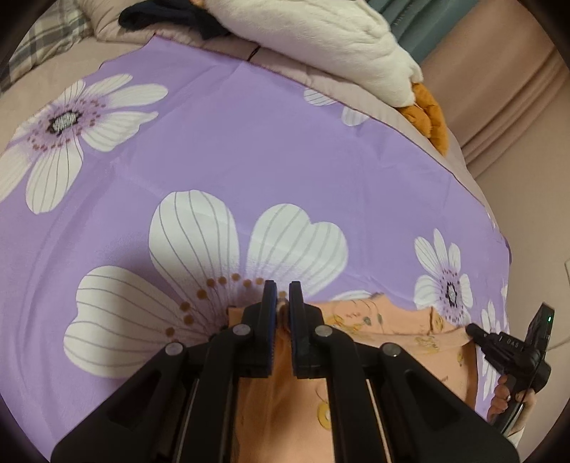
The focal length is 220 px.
The camera is separated from the purple flowered sheet at (249, 142) by 22 centimetres.
Comparing how far the small peach garment at (392, 331) and the white plush toy at (320, 46) are from the camera, the nearer is the small peach garment.
The spot at pixel (386, 129) appears at a camera distance of 34 centimetres.
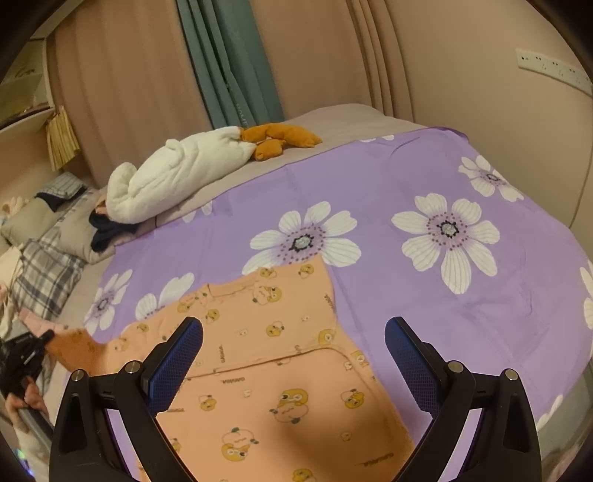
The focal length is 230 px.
The camera is separated from the white plush duck at (177, 166) by 58 centimetres.
Comparing how far the spot at pixel (387, 273) and the spot at pixel (316, 82) are from the camera, the nearer is the spot at pixel (387, 273).
The purple floral sheet at (388, 185) appears at a camera distance of 51 centimetres.
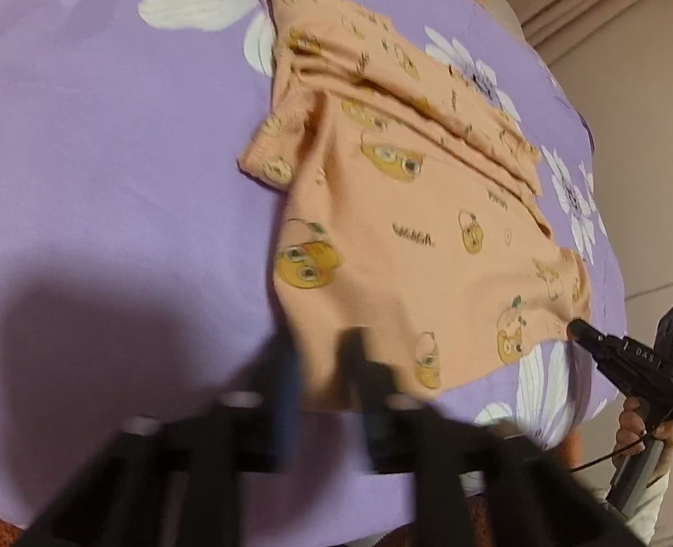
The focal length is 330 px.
The camera is separated from the purple floral bedsheet at (61, 144) by 9 centimetres.
Comparing how far the spot at pixel (600, 305) and the spot at pixel (280, 406) are from the camera, the nearer is the spot at pixel (280, 406).
The spot at pixel (190, 329) appears at a camera distance of 10 centimetres.
